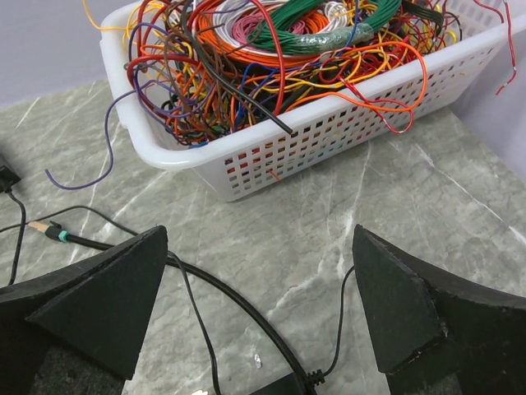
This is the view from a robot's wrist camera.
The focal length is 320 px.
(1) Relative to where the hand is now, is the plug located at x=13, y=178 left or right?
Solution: left
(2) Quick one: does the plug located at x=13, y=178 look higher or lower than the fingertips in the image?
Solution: higher
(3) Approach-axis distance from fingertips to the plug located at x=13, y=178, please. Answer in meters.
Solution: ~0.156m
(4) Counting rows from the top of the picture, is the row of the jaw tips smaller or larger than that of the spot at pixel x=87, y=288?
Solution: smaller
